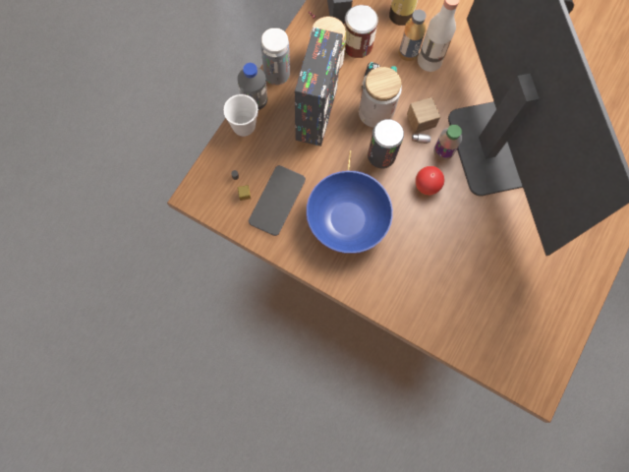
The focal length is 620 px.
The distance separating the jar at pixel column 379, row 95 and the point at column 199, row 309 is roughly 1.06 metres.
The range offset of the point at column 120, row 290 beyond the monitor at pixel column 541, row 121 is 0.89 metres.
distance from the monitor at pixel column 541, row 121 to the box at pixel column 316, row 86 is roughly 0.43 metres
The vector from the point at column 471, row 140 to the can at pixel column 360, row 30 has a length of 0.35 metres.
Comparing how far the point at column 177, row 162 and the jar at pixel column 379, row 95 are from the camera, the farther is the point at column 177, row 162.
